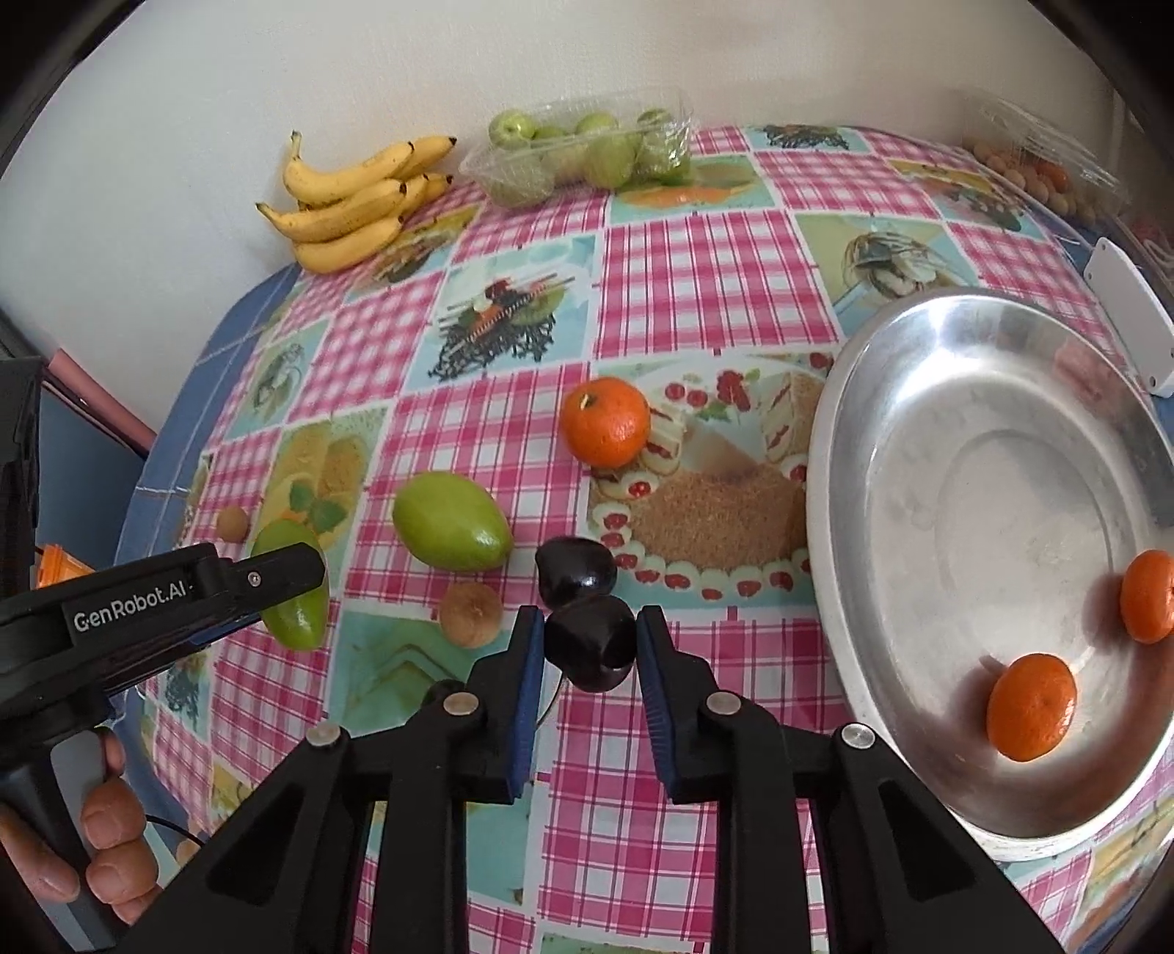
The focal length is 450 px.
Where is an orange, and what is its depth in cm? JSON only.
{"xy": [605, 422], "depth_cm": 16.3}
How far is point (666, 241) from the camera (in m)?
0.238
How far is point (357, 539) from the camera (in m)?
0.214
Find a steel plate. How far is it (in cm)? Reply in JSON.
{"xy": [963, 475], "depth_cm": 13.6}
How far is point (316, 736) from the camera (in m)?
0.063
